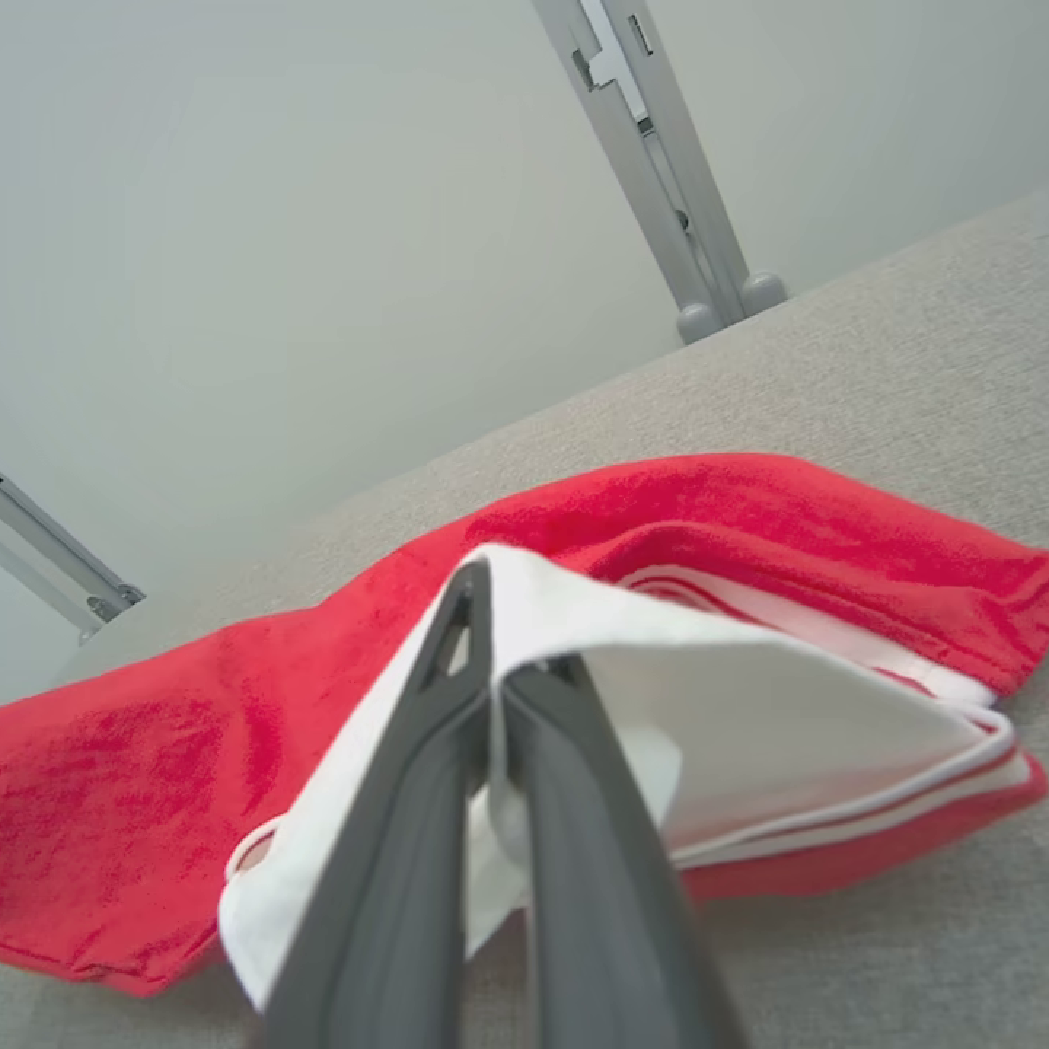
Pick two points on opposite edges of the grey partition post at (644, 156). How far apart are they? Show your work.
True size ~ 8.0 cm
Edges: (613, 170), (696, 134)
Apparent size = sqrt((696 - 613)**2 + (170 - 134)**2) = 90 px
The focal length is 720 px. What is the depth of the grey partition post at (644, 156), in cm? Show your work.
Distance = focal length * true size / apparent size = 720 * 8.0 / 90 = 64.0 cm
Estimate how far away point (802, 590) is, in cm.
19.1
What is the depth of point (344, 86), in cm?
68.0
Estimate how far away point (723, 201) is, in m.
0.689
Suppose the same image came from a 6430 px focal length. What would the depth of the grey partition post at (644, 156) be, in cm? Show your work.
Distance = focal length * true size / apparent size = 6430 * 8.0 / 90 = 571.6 cm
